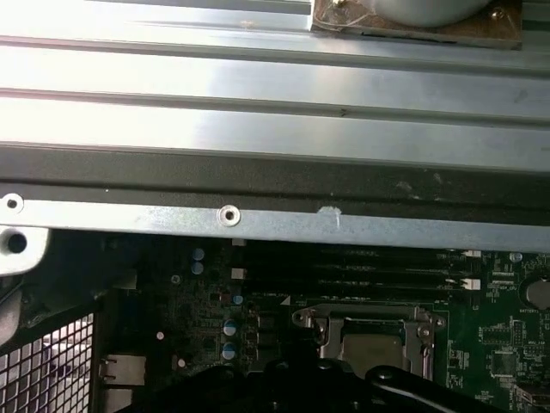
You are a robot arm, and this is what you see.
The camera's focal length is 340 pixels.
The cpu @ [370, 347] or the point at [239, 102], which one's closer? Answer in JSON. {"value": "cpu @ [370, 347]"}
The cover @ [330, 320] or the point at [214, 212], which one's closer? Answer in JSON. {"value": "point at [214, 212]"}
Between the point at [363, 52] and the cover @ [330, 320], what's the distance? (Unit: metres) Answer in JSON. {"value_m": 0.198}
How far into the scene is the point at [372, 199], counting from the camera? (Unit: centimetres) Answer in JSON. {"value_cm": 7.9}
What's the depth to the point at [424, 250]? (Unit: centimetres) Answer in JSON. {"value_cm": 22.8}
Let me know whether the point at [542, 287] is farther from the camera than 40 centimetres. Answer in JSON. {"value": false}
